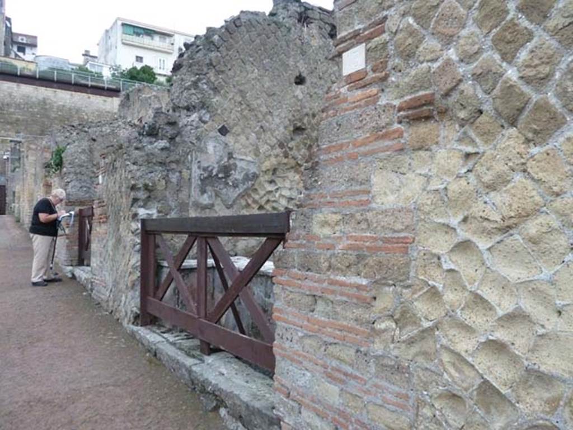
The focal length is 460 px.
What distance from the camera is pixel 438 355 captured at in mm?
1725

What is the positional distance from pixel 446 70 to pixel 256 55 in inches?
184

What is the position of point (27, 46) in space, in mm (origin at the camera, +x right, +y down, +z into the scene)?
(-36024, -23472, 63500)

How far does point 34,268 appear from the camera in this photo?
743cm

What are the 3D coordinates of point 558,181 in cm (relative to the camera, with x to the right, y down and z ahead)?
(83, -10, 140)

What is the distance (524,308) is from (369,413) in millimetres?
841

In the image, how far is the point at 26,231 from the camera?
1565cm

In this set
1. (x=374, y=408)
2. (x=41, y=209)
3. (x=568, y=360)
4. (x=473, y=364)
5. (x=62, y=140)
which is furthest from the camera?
(x=62, y=140)

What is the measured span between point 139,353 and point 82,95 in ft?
99.2

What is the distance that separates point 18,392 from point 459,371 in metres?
3.29

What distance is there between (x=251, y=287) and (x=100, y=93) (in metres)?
31.2

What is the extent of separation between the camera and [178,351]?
3.86 m

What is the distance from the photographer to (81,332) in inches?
197

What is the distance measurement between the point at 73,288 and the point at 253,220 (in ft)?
18.1

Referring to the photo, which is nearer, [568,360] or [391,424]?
[568,360]

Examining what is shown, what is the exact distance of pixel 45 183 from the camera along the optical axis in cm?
1226

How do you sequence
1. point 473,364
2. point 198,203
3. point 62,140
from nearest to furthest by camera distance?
point 473,364, point 198,203, point 62,140

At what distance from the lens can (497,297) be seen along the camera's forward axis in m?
1.55

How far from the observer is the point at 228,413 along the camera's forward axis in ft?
9.71

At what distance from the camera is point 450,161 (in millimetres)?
1717

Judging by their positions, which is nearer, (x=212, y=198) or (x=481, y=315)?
(x=481, y=315)

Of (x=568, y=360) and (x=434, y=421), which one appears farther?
(x=434, y=421)

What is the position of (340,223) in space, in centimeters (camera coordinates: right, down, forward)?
(25, 4, 215)
